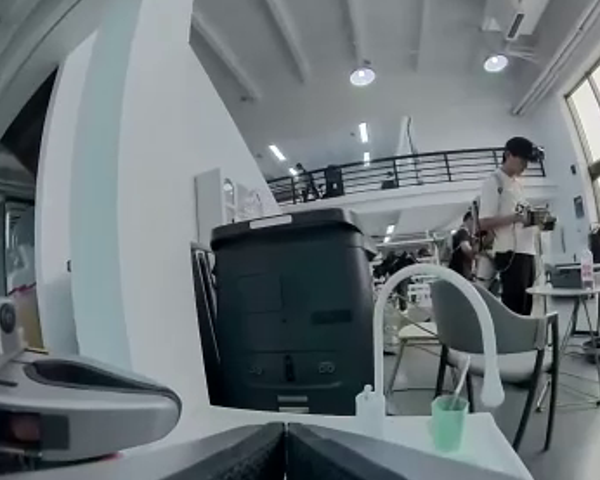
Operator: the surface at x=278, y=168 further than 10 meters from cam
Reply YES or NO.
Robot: NO.
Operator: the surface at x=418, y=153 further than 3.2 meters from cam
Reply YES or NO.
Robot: YES.
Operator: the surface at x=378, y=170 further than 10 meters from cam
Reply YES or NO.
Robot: NO.
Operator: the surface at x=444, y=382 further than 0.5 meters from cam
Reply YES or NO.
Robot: YES.
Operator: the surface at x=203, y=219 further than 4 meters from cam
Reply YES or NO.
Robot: NO.
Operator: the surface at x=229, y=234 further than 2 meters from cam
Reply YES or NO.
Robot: NO.
